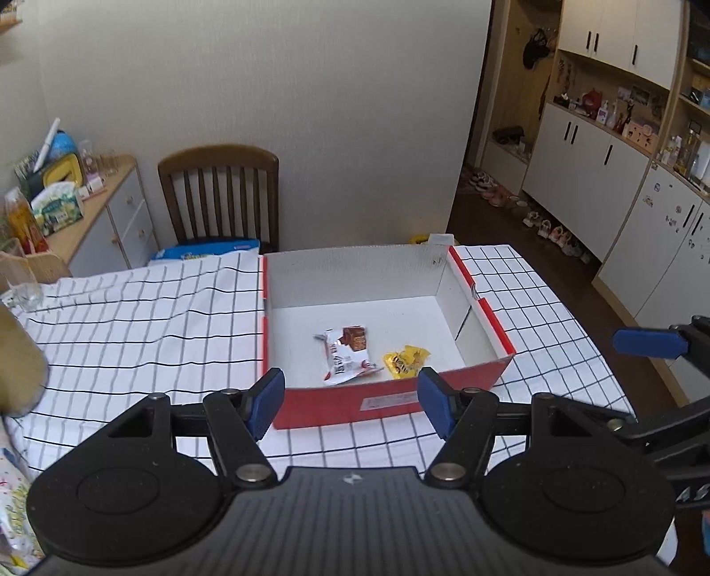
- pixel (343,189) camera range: 122.1 cm
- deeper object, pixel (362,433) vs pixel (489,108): Pixel (489,108)
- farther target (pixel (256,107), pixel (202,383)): Pixel (256,107)
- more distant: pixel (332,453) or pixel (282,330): Pixel (282,330)
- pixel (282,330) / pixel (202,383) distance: 13.8 cm
